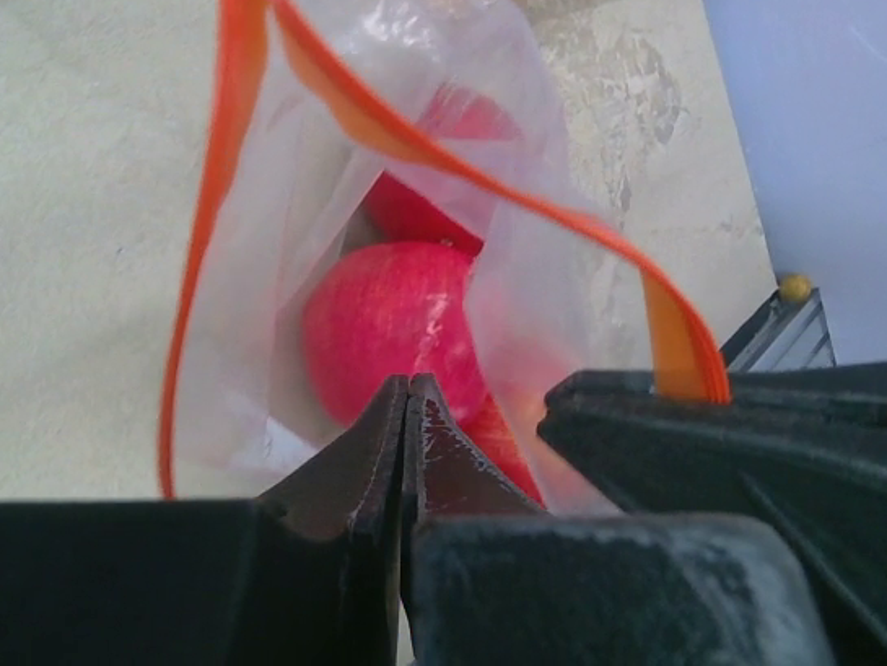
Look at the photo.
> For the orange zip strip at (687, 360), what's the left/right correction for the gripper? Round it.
5 cm right
